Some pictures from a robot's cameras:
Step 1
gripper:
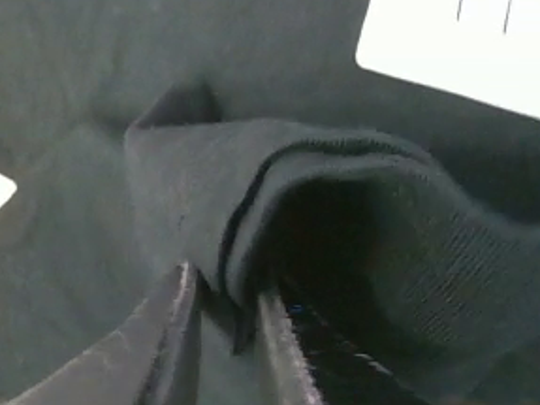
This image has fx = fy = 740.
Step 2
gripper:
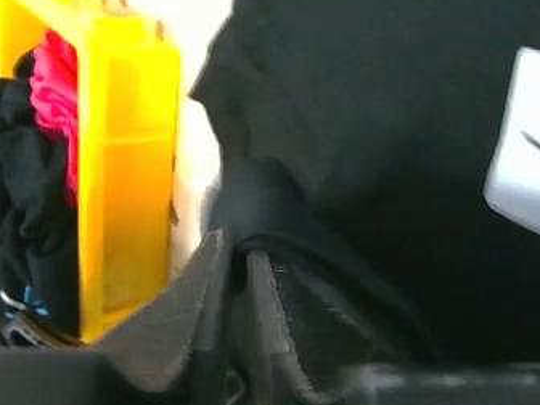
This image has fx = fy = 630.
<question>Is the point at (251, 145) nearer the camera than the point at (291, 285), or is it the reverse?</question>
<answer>The point at (291, 285).</answer>
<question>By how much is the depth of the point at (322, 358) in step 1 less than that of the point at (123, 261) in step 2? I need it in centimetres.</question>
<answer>30.3 cm.</answer>
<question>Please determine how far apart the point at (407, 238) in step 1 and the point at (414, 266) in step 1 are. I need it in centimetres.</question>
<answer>0.6 cm.</answer>
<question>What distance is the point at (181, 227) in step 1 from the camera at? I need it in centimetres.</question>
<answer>15.2 cm.</answer>
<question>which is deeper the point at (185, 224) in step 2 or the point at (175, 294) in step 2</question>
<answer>The point at (185, 224) in step 2.</answer>
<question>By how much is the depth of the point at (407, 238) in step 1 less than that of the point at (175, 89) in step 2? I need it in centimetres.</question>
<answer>22.7 cm.</answer>
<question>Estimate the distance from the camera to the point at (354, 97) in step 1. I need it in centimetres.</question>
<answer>17.6 cm.</answer>
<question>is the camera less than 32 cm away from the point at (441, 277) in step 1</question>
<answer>Yep.</answer>
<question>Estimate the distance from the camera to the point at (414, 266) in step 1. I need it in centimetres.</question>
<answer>14.1 cm.</answer>
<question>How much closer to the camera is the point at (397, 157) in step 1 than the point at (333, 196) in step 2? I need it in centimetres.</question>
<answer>13.0 cm.</answer>
